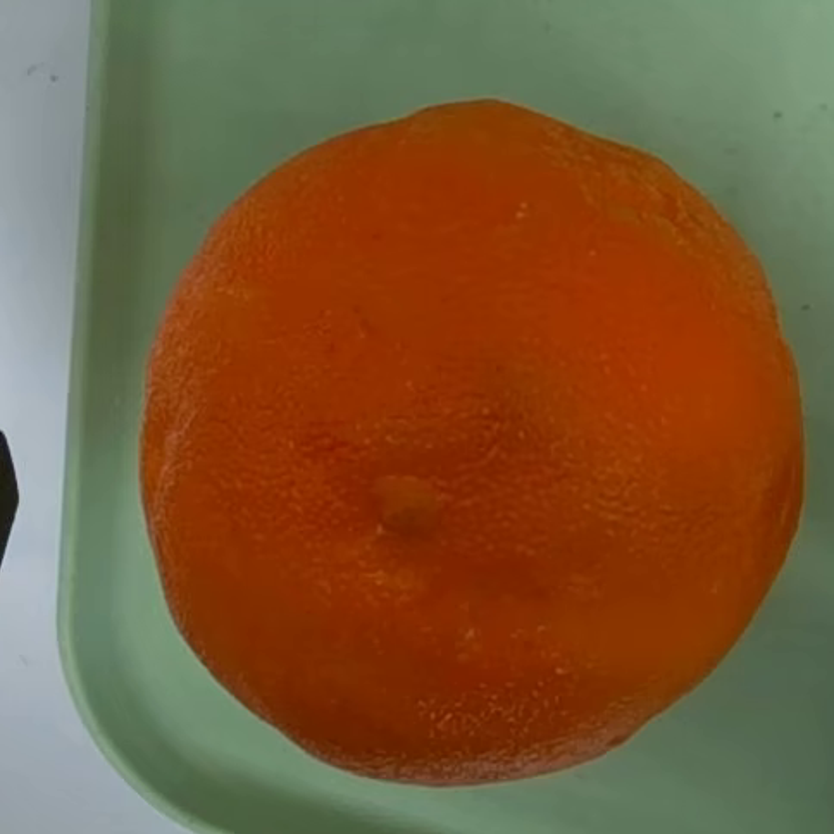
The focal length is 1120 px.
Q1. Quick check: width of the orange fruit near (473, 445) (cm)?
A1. Around 6.4 cm across.

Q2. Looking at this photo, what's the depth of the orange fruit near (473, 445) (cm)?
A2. Depth: 9.4 cm.

